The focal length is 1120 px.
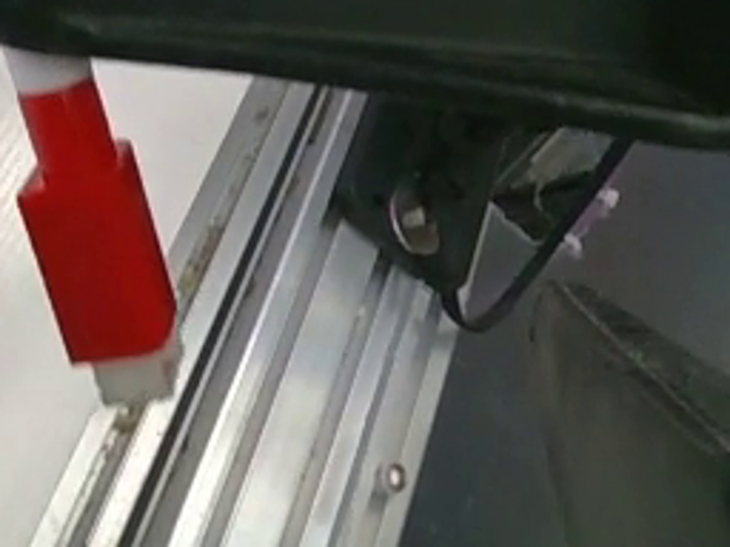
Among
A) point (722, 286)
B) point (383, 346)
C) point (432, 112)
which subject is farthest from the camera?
point (722, 286)

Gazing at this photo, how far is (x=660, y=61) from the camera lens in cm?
11.7

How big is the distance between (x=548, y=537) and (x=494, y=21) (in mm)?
386

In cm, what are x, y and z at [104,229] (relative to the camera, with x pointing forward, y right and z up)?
(12.4, -2.9, 0.5)

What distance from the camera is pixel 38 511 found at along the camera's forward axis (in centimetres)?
31.9

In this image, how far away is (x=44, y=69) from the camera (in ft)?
0.381

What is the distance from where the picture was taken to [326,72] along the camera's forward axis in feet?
0.376

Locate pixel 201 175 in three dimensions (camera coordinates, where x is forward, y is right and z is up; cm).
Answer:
(38.5, -5.7, 3.4)

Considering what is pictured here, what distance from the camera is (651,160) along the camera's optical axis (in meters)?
0.596

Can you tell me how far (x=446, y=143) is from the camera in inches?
18.19

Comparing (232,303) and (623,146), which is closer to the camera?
(232,303)

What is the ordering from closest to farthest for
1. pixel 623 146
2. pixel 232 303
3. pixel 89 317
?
pixel 89 317, pixel 232 303, pixel 623 146

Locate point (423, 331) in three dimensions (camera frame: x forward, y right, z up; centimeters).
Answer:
(44.6, 2.3, -2.2)

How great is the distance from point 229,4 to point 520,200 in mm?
395

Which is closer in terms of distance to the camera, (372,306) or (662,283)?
(372,306)

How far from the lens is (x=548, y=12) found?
116 mm

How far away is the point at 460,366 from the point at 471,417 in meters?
0.021

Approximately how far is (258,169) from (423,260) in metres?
0.079

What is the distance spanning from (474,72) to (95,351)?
5.5 cm

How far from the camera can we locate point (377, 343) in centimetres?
42.8

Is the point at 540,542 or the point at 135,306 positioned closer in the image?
the point at 135,306

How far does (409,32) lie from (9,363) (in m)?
0.237

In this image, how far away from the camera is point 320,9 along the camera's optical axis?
0.113 m
